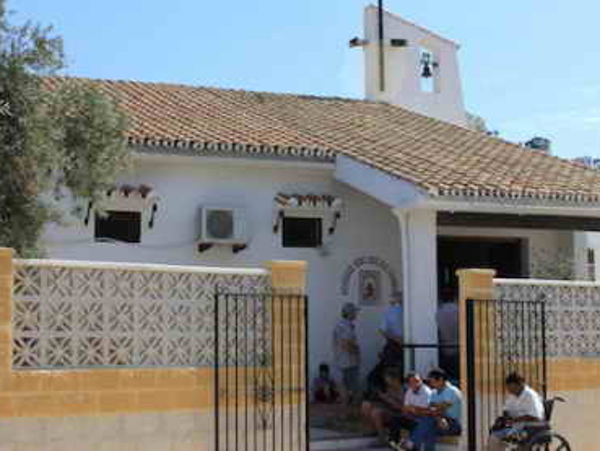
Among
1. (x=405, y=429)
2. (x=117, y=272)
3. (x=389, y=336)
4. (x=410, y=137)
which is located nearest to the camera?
(x=117, y=272)

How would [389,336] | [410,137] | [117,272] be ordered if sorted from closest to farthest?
[117,272] → [389,336] → [410,137]

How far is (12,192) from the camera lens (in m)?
10.0

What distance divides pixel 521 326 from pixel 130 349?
477 centimetres

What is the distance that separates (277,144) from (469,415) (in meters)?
5.02

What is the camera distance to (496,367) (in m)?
11.8

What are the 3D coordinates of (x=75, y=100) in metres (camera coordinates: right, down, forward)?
(-2.38, -1.33, 11.24)

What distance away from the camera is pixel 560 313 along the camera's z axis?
12504mm

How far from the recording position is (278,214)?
14.9m

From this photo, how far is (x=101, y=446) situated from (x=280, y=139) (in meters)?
6.97

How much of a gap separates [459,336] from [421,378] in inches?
29.5

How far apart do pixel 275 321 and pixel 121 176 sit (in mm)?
4603

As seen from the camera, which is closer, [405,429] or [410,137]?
[405,429]

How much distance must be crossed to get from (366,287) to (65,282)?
704cm

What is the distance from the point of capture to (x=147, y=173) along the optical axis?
1424 cm

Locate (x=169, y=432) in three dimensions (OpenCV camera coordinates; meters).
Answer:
(-1.16, 1.85, 9.52)

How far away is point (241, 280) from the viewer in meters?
10.1

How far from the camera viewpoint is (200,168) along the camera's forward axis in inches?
576

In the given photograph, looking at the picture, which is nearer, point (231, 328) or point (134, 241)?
point (231, 328)

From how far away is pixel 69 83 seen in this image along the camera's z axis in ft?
38.0

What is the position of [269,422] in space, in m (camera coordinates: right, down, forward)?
(-0.29, 1.86, 10.07)

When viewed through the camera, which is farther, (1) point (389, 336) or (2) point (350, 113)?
(2) point (350, 113)

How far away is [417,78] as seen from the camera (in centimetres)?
2040
